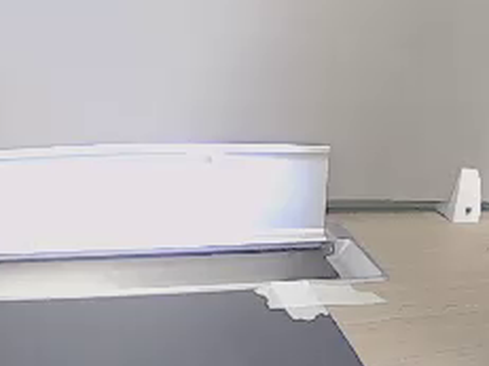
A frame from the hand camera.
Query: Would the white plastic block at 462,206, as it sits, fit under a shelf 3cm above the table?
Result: No.
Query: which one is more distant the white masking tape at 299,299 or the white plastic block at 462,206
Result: The white plastic block.
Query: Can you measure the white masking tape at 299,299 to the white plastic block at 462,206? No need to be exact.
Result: 28cm.
